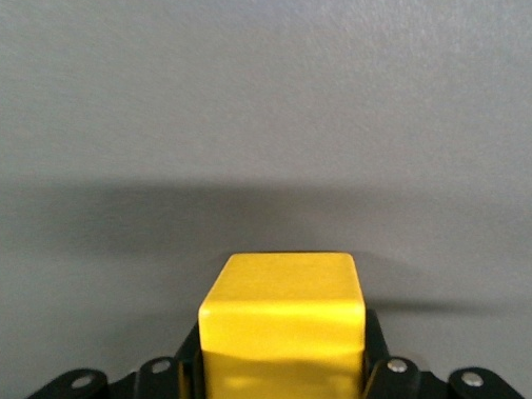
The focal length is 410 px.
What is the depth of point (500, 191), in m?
0.173
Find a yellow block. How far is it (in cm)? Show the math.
Location: (281, 316)
Opposite edges: (202, 347), (362, 347)
Span in the image = 362 - 202 = 160 px
Real span ~ 4.6 cm
Distance from the camera = focal length * real span / span in the image = 410 * 4.6 / 160 = 11.8 cm
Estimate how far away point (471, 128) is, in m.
0.168
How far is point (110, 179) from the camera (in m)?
0.170
